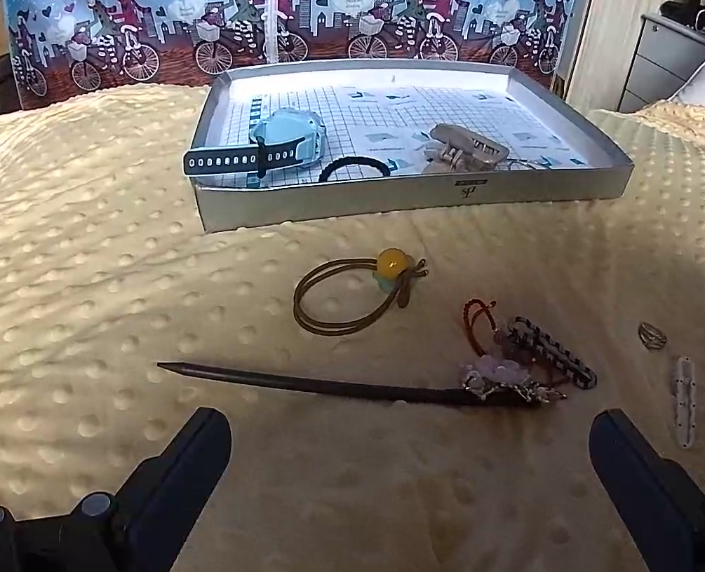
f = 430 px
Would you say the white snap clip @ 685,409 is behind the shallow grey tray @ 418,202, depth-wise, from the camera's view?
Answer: no
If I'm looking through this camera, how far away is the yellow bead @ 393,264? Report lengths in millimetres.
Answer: 234mm
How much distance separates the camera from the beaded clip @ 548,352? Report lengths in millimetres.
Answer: 205mm
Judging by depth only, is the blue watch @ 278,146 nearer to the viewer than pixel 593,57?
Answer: yes
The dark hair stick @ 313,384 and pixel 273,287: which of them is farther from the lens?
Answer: pixel 273,287
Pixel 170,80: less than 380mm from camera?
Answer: no
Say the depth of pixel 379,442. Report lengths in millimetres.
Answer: 167mm
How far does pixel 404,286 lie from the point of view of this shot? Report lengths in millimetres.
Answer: 238mm
